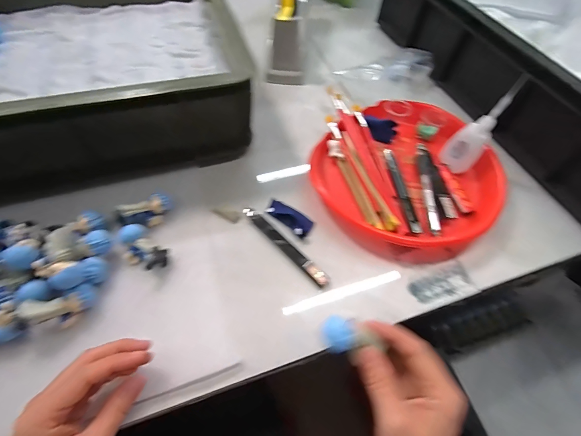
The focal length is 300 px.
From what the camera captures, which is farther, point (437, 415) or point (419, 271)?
point (419, 271)

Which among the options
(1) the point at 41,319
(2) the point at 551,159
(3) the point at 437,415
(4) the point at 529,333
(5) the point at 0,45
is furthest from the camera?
(4) the point at 529,333

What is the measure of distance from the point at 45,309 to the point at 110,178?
0.590 feet

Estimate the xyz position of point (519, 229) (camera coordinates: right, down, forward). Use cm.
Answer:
(29.1, 1.5, 37.7)

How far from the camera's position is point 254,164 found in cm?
42.3

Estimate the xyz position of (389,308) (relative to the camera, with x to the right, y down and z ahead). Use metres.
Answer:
(0.109, 0.099, 0.325)

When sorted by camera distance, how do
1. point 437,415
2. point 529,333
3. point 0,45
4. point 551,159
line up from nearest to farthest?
point 437,415 < point 551,159 < point 0,45 < point 529,333

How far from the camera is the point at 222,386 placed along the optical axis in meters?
0.284

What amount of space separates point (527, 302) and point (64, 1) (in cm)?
102.6

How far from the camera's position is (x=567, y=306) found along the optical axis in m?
0.580

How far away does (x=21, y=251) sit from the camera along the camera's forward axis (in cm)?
28.7

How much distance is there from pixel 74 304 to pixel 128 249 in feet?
0.239

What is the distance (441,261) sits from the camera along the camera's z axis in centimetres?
35.7

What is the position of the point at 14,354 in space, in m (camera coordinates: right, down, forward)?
(-0.261, 0.129, 0.280)

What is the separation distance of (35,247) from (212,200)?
0.186m

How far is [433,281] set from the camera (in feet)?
1.129

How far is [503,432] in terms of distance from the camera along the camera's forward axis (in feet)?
1.625

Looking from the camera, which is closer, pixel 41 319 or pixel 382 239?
pixel 41 319

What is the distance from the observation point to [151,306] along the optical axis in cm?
31.0

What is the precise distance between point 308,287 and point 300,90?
1.127 feet

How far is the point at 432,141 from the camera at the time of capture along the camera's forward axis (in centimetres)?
44.3

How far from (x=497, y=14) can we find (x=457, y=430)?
0.602 m

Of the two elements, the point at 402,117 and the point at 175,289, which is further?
the point at 402,117
